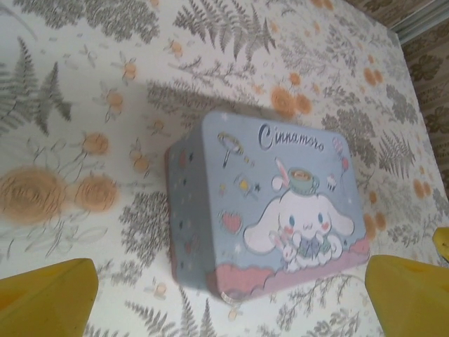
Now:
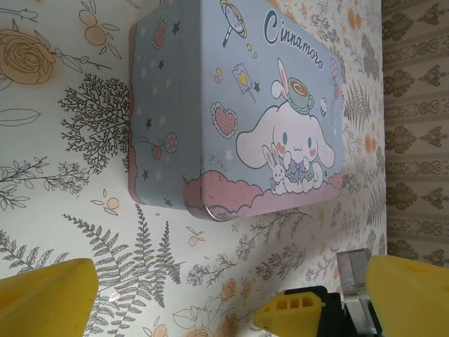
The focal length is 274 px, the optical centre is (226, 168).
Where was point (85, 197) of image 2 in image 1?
[140, 286]
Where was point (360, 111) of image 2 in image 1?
[400, 158]
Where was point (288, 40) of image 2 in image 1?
[283, 140]
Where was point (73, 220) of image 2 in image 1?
[132, 305]
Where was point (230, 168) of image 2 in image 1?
[240, 258]
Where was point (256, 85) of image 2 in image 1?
[257, 186]
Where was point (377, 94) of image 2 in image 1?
[418, 136]
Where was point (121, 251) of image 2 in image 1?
[170, 329]
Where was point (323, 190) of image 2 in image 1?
[344, 259]
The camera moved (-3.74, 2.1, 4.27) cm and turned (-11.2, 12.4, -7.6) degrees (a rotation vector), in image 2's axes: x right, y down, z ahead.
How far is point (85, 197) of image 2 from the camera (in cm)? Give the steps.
Same point in image 1: (140, 286)
Lens distortion: small
Without the rotation = (140, 286) rotated by (11.2, -12.4, 7.6) degrees = (64, 219)
Shift in y = 219 - 197 = 22 px
Pixels from centre = 219 - 168 = 51 px
Depth = (focal length * move down - pixels from centre * move ahead) / shift = (274 * 2.1 - 51 * 4.27) / 22 = (575.4 - 217.77) / 22 = 357.63 / 22 = 16.3 cm
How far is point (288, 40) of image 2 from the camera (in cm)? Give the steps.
Same point in image 1: (283, 140)
Lens distortion: small
Without the rotation = (283, 140) rotated by (11.2, -12.4, 7.6) degrees = (231, 89)
Shift in x = 231 - 288 = -57 px
Pixels from centre = 231 - 226 = 5 px
Depth = (focal length * move right - pixels from centre * move ahead) / shift = (274 * (-3.74) - 5 * 4.27) / (-57) = (-1024.76 - 21.35) / (-57) = -1046.11 / (-57) = 18.4 cm
